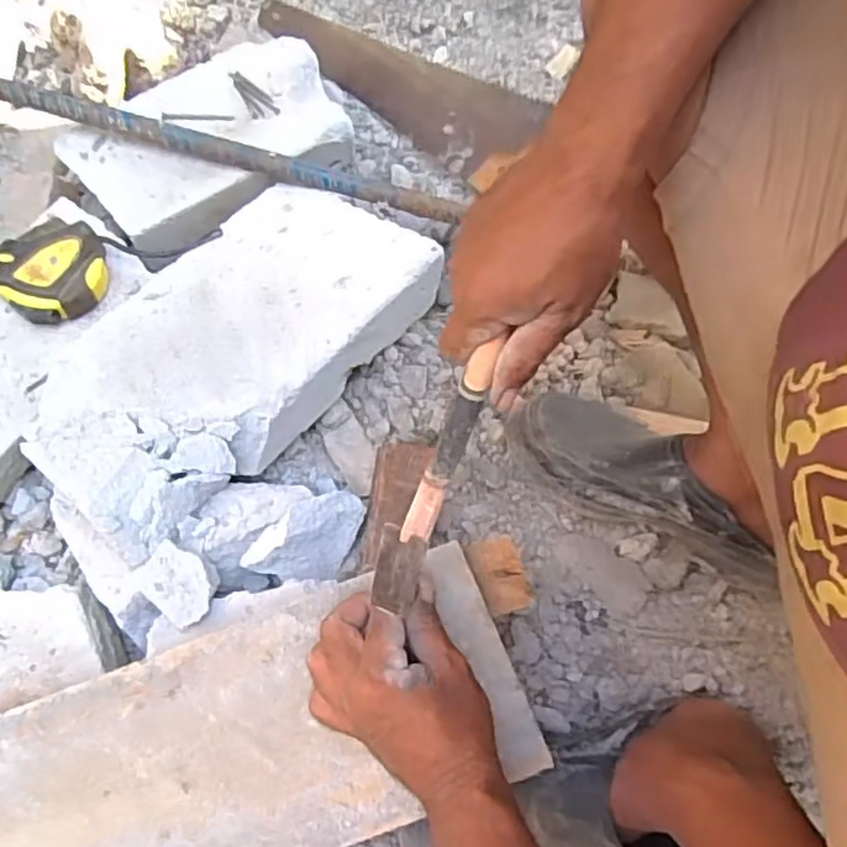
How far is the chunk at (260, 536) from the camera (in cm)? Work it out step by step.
Edges: (179, 539), (360, 530)
True size: about 16.1 cm
Size in pixels = sqrt((360 - 179)^2 + (539 - 530)^2) = 181 px
Focal length: about 710 px
Depth = focal length * true size / size in pixels = 710 * 16.1 / 181 = 63.2 cm
